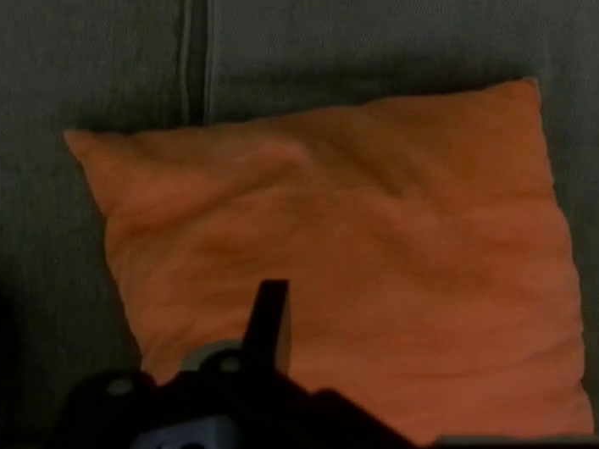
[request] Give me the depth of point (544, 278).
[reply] The depth is 492 mm.
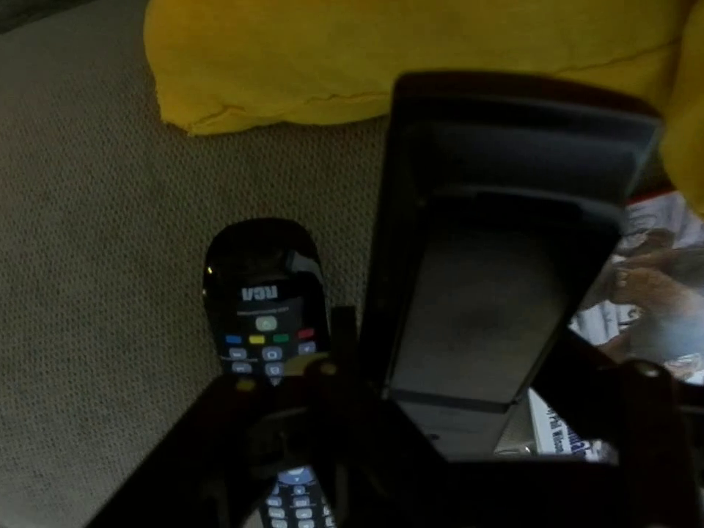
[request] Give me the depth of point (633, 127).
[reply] The depth is 88 mm.
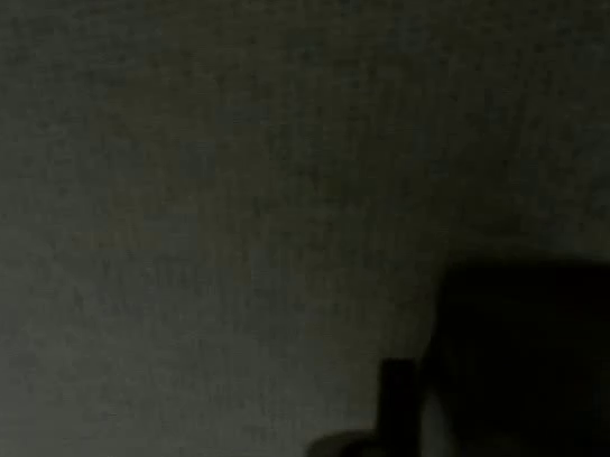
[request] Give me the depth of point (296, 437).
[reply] The depth is 291 mm.
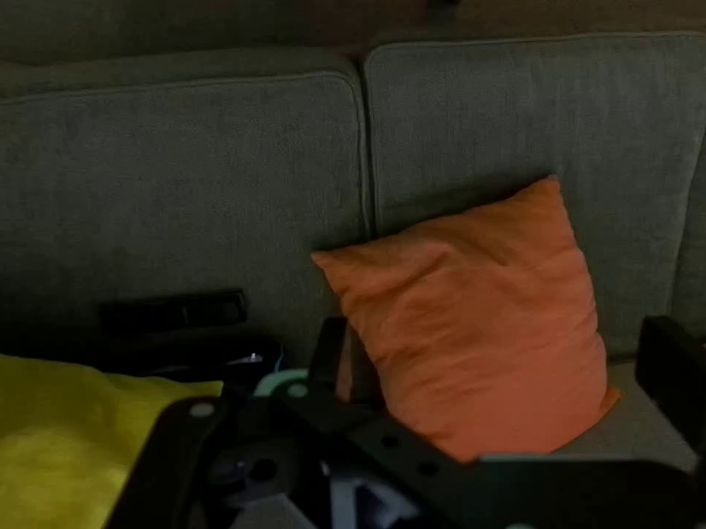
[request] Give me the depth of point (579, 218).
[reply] The depth is 880 mm.
